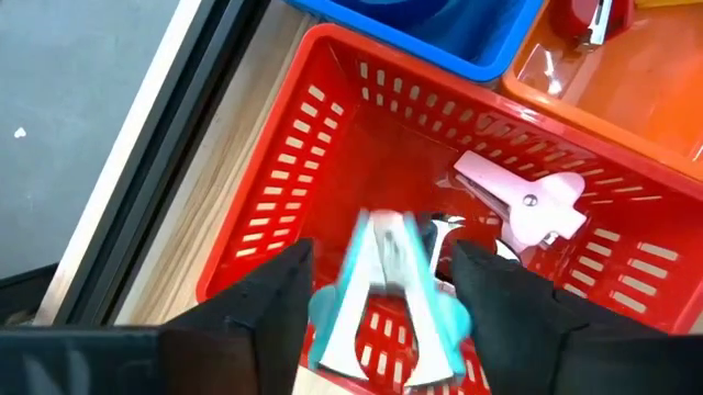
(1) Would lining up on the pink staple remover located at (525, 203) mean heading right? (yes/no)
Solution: Yes.
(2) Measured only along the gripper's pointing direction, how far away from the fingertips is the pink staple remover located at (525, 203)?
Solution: About 0.027 metres.
